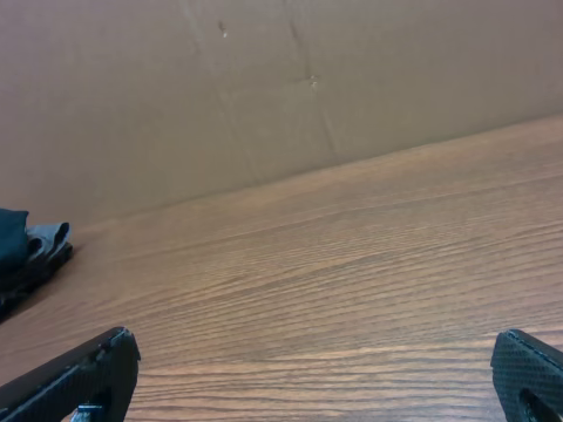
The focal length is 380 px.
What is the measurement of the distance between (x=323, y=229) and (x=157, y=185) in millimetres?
374

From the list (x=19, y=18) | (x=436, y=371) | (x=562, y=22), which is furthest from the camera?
(x=19, y=18)

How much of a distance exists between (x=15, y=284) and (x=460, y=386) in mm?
601

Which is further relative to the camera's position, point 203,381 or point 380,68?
point 380,68

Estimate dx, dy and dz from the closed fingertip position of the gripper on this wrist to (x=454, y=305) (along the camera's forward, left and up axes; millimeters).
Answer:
(212, -137, -45)

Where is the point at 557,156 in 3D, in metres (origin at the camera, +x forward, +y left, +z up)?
(0.434, -0.338, 0.067)

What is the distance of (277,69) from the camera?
22.60 inches

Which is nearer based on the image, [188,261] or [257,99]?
[188,261]

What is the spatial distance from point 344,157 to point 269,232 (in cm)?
20.3

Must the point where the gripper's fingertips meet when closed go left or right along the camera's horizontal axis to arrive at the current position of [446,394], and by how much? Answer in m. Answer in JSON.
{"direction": "right", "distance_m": 0.103}

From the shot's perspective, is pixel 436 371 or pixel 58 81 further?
pixel 58 81

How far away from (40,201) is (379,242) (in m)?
0.69

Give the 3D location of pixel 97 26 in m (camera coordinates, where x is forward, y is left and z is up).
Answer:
(0.585, 0.271, 0.274)

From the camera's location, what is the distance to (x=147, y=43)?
0.59 meters

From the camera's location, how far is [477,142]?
1.751ft

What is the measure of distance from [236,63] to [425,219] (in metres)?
0.36

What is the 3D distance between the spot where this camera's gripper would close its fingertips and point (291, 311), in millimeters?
285

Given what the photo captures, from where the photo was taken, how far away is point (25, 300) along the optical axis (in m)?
0.60

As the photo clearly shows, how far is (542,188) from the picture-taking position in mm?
393

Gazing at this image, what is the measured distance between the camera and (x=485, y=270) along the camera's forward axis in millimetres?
327

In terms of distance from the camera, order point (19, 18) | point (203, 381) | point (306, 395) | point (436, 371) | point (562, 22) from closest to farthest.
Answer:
1. point (436, 371)
2. point (306, 395)
3. point (203, 381)
4. point (562, 22)
5. point (19, 18)

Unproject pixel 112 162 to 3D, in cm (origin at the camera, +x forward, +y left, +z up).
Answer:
(70.9, 30.2, 8.8)

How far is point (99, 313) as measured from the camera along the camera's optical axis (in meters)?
0.49

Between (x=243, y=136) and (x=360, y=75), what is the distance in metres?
0.21

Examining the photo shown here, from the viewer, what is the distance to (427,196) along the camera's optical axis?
45.9 centimetres

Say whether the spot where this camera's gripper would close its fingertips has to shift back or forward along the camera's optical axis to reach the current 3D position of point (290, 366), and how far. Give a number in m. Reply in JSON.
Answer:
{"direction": "forward", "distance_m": 0.222}

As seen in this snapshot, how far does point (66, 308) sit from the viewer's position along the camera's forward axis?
20.97 inches
